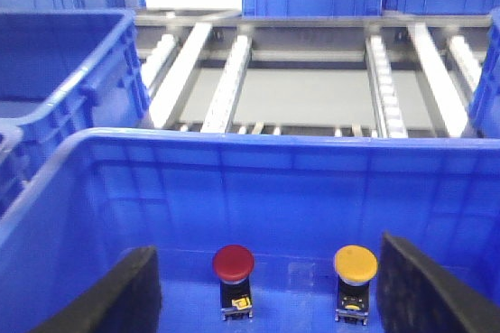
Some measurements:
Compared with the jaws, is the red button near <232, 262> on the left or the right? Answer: left
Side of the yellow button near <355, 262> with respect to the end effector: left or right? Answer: right
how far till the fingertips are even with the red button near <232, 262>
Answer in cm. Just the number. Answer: 24.8
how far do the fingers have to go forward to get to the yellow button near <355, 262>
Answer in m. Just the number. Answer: 0.241
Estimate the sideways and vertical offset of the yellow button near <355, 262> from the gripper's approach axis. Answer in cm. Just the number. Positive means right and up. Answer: [8.1, -16.0]
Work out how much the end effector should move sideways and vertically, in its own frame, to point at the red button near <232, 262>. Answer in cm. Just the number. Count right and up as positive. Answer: [-2.9, -16.5]
